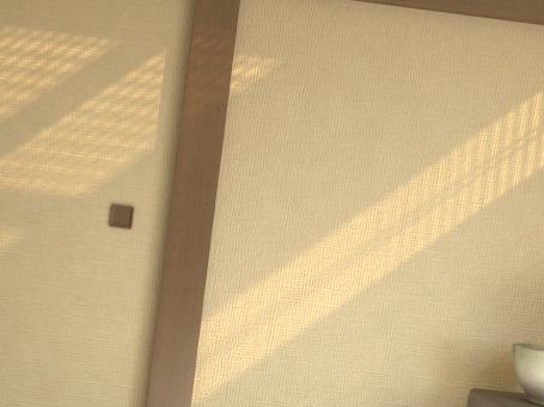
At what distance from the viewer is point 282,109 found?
4.71 metres

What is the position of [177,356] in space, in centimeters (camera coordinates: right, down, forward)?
(-41, 66, 458)

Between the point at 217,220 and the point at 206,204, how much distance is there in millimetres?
112

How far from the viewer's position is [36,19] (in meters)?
4.62

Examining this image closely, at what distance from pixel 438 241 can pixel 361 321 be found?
19.4 inches

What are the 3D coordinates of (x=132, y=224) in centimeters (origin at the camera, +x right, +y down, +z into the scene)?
(-62, 9, 463)

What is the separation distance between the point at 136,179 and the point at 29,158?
48 centimetres

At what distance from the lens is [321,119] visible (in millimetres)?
4727

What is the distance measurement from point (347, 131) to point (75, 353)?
5.08 feet

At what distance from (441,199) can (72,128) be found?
1669 millimetres

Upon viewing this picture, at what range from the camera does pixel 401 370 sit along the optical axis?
4744 mm

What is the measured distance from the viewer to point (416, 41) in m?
4.77

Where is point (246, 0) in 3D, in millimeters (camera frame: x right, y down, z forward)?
(-113, -900, 4702)

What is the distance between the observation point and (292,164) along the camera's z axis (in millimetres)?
4711

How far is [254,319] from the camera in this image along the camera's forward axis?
4.68 meters

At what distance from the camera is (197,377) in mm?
4656

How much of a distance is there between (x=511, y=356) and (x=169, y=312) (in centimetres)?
154

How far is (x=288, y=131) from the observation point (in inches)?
186
